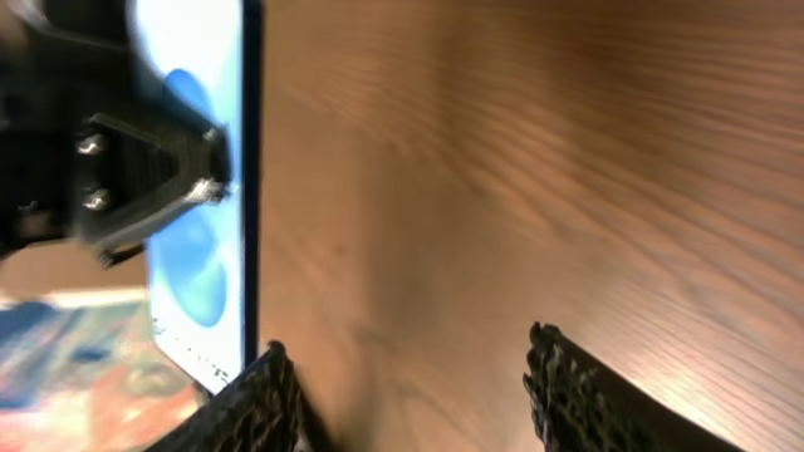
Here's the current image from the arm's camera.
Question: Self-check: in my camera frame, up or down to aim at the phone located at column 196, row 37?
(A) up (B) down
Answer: A

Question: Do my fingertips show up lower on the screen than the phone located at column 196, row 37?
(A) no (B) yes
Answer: B

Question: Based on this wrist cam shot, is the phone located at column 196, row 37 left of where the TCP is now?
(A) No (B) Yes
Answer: B

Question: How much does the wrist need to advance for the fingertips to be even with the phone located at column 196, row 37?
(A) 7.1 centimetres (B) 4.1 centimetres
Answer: A

